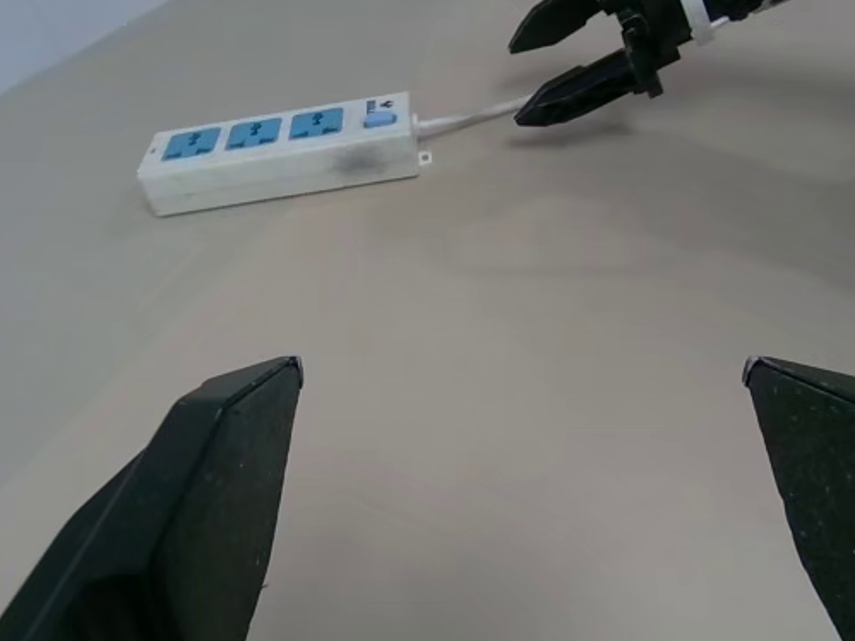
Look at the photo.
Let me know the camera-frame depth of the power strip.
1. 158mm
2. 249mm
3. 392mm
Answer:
3
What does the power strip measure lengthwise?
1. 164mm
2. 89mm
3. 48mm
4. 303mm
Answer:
1
